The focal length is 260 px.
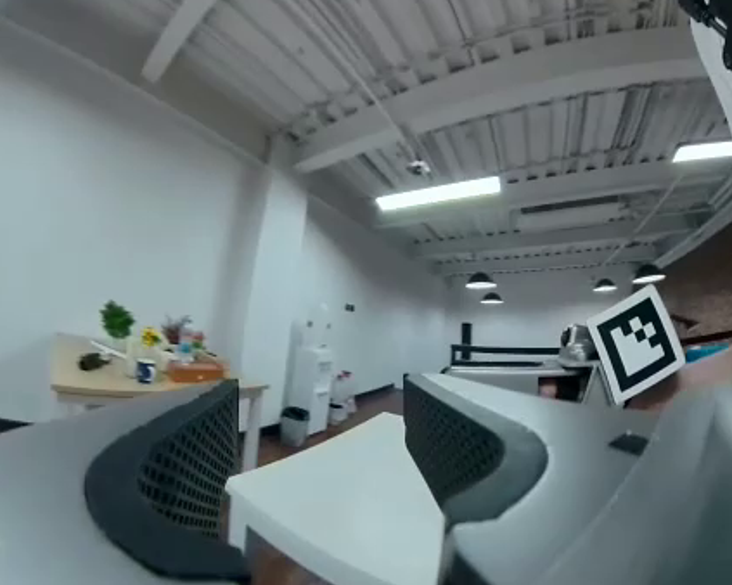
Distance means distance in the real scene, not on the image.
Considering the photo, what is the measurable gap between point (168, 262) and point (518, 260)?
20.994ft

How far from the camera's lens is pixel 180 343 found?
1.131 m

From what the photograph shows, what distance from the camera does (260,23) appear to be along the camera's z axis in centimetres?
113.2

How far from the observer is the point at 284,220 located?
2.458 metres

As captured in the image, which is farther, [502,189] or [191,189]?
[502,189]

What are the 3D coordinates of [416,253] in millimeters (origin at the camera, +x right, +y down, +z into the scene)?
(1168, -878, 6009)

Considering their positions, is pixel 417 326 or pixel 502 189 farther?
pixel 417 326

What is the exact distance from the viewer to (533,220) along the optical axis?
3.759 meters

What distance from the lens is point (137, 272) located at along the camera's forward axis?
58.29 inches

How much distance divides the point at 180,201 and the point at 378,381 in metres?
4.325

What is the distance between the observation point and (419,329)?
21.953ft

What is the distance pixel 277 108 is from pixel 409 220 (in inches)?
102.94

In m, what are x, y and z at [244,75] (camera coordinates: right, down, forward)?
(-0.985, -1.845, 1.592)

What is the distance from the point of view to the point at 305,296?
123.99 inches

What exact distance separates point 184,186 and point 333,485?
2.267 meters

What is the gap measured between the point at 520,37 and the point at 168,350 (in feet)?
10.746

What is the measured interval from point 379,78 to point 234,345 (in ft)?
8.514

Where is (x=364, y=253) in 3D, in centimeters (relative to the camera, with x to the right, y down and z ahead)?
(-2.3, -65.0, 436.2)

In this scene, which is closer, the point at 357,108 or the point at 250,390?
the point at 250,390

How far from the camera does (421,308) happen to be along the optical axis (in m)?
6.729

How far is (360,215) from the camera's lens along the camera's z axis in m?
4.093

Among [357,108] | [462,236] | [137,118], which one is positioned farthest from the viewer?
[462,236]

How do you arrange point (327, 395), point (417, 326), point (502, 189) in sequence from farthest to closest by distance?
1. point (417, 326)
2. point (502, 189)
3. point (327, 395)
